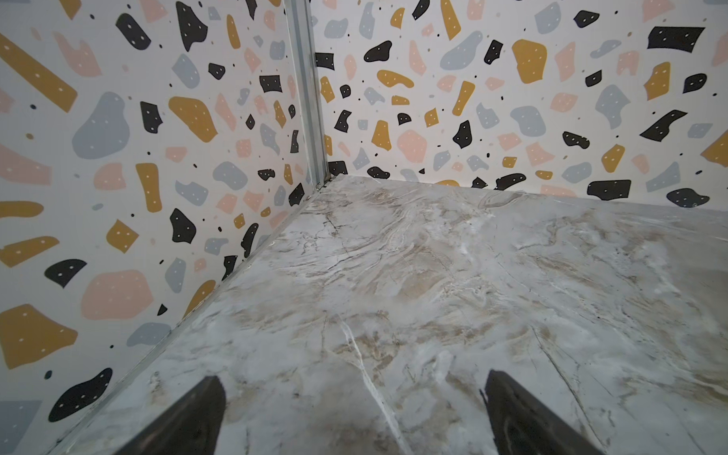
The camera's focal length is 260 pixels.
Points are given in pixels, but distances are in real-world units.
The Euclidean distance from the spot at pixel column 251, row 182 to the spot at pixel column 216, row 87 measures 0.127 m.
The spot at pixel column 155, row 320 sits 0.296 m from the camera.
Looking through the camera, the spot at pixel column 357, row 241 is about 0.370 m away.
From the camera's viewpoint, the closer of the spot at pixel column 251, row 182 and the spot at pixel column 175, row 107 is the spot at pixel column 175, row 107.
The spot at pixel column 569, row 13 is at a depth of 0.380 m.
Subtracting the depth of the spot at pixel column 216, row 87 from that of the spot at pixel column 280, row 142 gives 0.133 m.
